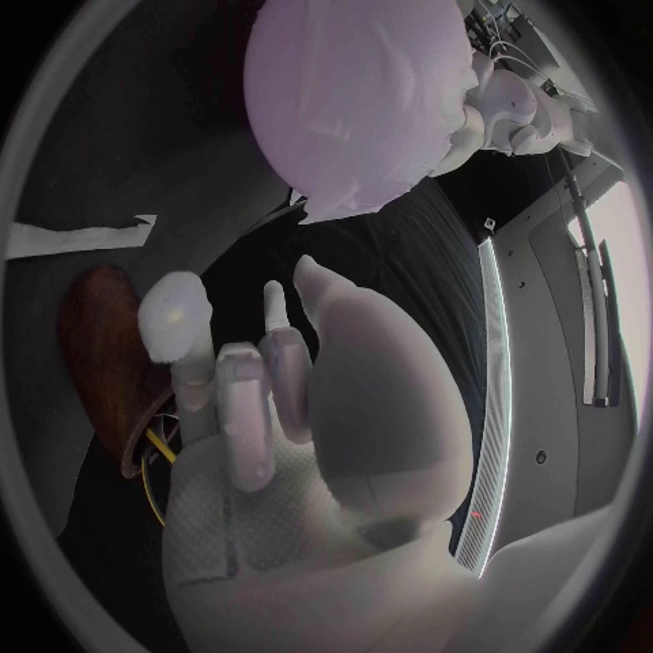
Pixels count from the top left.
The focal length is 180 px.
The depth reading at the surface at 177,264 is 18.3 centimetres.
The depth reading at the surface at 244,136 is 14.1 centimetres.
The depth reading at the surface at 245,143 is 14.9 centimetres.
